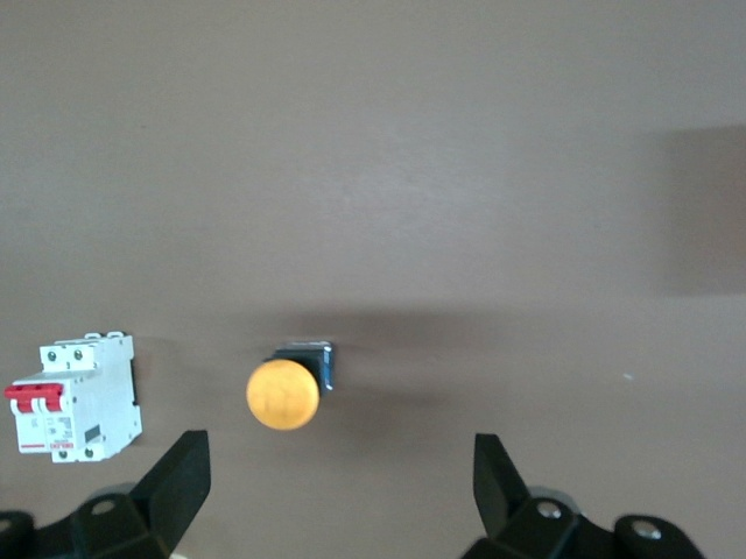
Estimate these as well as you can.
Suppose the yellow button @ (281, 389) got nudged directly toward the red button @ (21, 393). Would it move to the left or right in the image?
left
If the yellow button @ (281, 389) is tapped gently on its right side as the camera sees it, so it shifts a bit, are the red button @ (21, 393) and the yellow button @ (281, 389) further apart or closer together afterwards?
closer together
